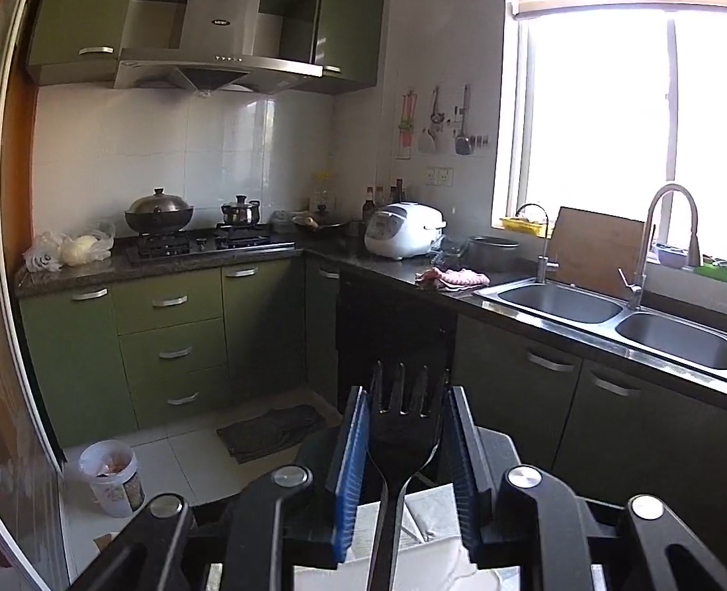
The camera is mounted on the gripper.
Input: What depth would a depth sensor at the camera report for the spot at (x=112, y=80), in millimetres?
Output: From the lens, the spot at (x=112, y=80) is about 1468 mm away.
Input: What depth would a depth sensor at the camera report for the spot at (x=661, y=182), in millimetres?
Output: From the lens, the spot at (x=661, y=182) is about 1145 mm away.
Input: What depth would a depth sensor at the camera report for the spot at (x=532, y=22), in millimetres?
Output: From the lens, the spot at (x=532, y=22) is about 1400 mm away.
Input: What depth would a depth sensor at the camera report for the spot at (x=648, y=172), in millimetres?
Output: From the lens, the spot at (x=648, y=172) is about 1179 mm away.
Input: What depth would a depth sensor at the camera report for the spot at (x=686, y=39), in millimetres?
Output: From the lens, the spot at (x=686, y=39) is about 907 mm away.
